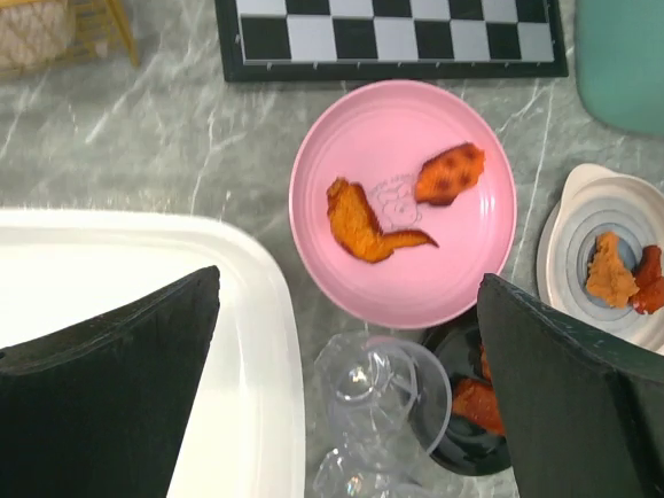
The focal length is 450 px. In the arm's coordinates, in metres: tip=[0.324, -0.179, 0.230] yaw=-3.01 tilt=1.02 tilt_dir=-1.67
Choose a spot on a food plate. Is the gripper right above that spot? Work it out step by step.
Food plate: pixel (602, 200)
Spot straight below the gripper: (280, 274)
Error right in the image: about 0.328 m
Error up in the image: about 0.077 m
Image right, in the arm's axes = (cos(yaw), sin(yaw)) = (cos(-3.01), sin(-3.01)) = (-0.991, -0.131)
Image up, in the arm's axes = (-sin(yaw), cos(yaw)) = (0.131, -0.991)
Move = error right * image right + error up * image up = 0.328 * (-0.991, -0.131) + 0.077 * (0.131, -0.991) = (-0.315, -0.119) m
Target = tip + move = (0.324, -0.179) + (-0.315, -0.119) = (0.009, -0.298) m
Distance to move = sqrt((-0.315)^2 + (-0.119)^2) = 0.337 m
Lined up (within 0.02 m)? 0.337 >= 0.02, so no
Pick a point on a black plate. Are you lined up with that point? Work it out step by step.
Black plate: pixel (470, 451)
Spot straight below the gripper: (280, 274)
Error right in the image: about 0.179 m
Error up in the image: about -0.151 m
Image right, in the arm's axes = (cos(yaw), sin(yaw)) = (cos(-3.01), sin(-3.01)) = (-0.991, -0.131)
Image up, in the arm's axes = (-sin(yaw), cos(yaw)) = (0.131, -0.991)
Move = error right * image right + error up * image up = 0.179 * (-0.991, -0.131) + (-0.151) * (0.131, -0.991) = (-0.197, 0.126) m
Target = tip + move = (0.324, -0.179) + (-0.197, 0.126) = (0.127, -0.053) m
Distance to move = sqrt((-0.197)^2 + 0.126^2) = 0.234 m
Lined up (within 0.02 m)? 0.234 >= 0.02, so no
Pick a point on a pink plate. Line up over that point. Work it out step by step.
Pink plate: pixel (375, 137)
Spot straight below the gripper: (280, 274)
Error right in the image: about 0.086 m
Error up in the image: about 0.114 m
Image right, in the arm's axes = (cos(yaw), sin(yaw)) = (cos(-3.01), sin(-3.01)) = (-0.991, -0.131)
Image up, in the arm's axes = (-sin(yaw), cos(yaw)) = (0.131, -0.991)
Move = error right * image right + error up * image up = 0.086 * (-0.991, -0.131) + 0.114 * (0.131, -0.991) = (-0.070, -0.124) m
Target = tip + move = (0.324, -0.179) + (-0.070, -0.124) = (0.254, -0.303) m
Distance to move = sqrt((-0.070)^2 + (-0.124)^2) = 0.142 m
Lined up before the move (within 0.02 m)? 0.142 >= 0.02, so no
